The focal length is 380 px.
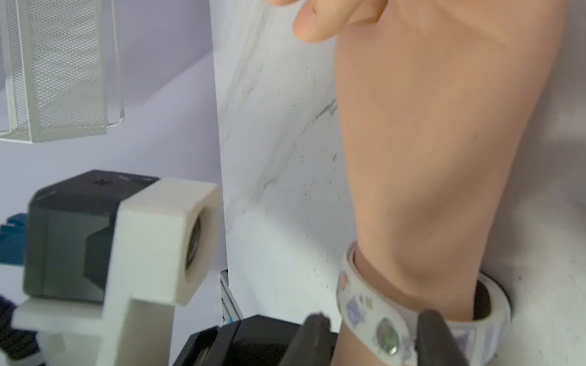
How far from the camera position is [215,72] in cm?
56.5

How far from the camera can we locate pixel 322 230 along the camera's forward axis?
0.894ft

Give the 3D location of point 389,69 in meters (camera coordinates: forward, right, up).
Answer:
(0.101, 0.027, 0.030)

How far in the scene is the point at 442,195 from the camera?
0.330 ft

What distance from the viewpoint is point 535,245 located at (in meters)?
0.114

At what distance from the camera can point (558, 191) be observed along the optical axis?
0.333ft

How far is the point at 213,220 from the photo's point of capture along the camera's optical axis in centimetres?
13.7

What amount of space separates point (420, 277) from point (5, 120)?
1.939 feet

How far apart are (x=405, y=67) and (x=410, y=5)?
1.5cm

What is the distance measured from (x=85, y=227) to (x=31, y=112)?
359 mm

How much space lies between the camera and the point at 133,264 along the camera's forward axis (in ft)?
0.395

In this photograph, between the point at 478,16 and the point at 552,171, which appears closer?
the point at 478,16

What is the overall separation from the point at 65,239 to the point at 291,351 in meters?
0.074

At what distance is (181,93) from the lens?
61.6cm

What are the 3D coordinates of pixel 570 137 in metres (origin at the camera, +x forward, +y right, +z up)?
(0.094, 0.079, 0.011)

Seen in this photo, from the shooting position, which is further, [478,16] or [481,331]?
[481,331]

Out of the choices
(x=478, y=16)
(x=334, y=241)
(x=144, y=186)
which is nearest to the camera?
(x=478, y=16)

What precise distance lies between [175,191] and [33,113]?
14.22 inches

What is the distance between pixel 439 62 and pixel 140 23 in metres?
0.582

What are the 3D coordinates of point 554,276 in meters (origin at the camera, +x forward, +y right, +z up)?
(0.109, 0.081, -0.028)

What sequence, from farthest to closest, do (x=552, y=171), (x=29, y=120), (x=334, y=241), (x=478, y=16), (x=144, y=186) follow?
1. (x=29, y=120)
2. (x=334, y=241)
3. (x=144, y=186)
4. (x=552, y=171)
5. (x=478, y=16)

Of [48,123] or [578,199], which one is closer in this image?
[578,199]

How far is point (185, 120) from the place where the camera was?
2.053 ft
